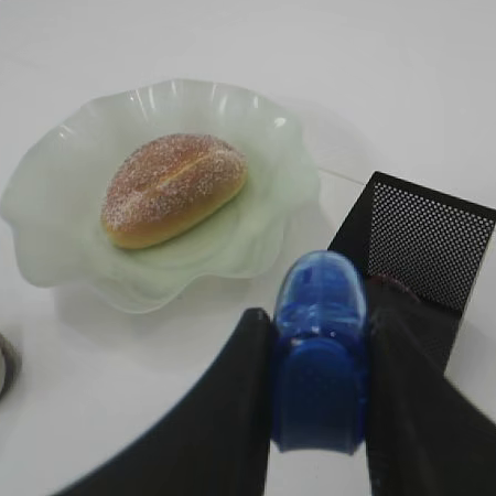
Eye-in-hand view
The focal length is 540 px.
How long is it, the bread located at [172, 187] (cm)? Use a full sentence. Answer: The object referred to as the bread located at [172, 187] is roughly 10.8 cm long.
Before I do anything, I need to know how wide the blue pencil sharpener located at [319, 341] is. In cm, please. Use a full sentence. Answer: To fit around the blue pencil sharpener located at [319, 341], the fingers should spread 1.7 cm.
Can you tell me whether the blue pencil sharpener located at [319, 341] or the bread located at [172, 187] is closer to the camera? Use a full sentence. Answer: Comparing the blue pencil sharpener located at [319, 341] with the bread located at [172, 187], the nearer to the camera is the blue pencil sharpener.
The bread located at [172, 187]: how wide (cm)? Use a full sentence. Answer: The breadth of the bread located at [172, 187] is about 6.8 cm.
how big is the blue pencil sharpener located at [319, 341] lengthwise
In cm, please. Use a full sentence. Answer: In the real world, the longest dimension of the blue pencil sharpener located at [319, 341] is about 4.4 cm.
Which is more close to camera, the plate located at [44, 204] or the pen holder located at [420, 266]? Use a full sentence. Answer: The nearer to the camera, of the plate located at [44, 204] and the pen holder located at [420, 266], is the pen holder.
